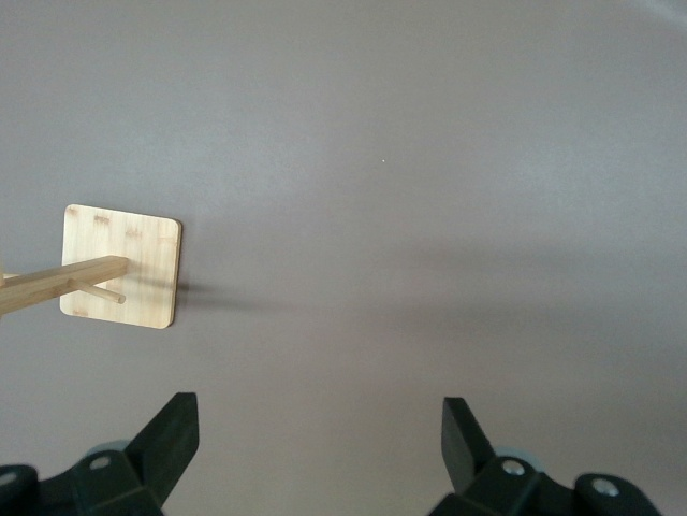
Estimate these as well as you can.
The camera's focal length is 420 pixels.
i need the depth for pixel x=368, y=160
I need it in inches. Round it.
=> 23 in
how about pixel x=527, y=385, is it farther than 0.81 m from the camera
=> No
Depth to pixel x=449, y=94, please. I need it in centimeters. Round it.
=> 57 cm
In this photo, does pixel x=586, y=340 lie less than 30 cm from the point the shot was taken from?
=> No
